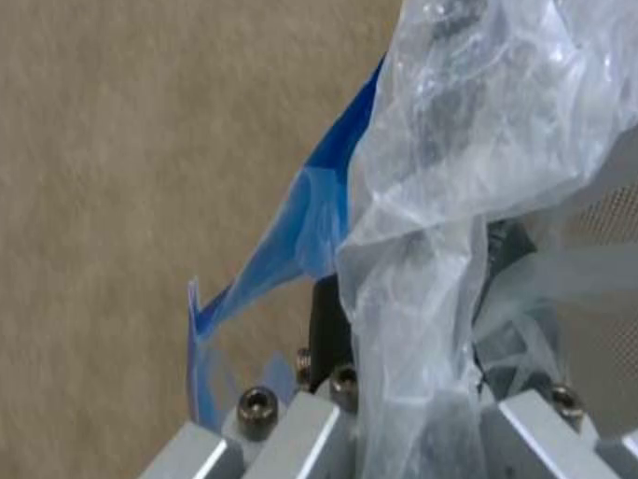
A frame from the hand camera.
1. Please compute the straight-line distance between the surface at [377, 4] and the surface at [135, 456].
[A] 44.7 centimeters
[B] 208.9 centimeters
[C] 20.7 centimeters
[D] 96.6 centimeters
[A]
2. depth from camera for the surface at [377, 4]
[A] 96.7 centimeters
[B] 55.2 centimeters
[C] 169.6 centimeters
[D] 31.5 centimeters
[B]
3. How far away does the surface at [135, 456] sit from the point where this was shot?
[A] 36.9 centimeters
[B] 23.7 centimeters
[A]
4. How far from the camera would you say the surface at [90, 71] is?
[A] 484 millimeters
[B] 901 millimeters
[A]
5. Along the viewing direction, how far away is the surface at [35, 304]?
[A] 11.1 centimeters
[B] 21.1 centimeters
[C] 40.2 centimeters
[C]
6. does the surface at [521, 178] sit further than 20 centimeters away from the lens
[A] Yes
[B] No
[B]
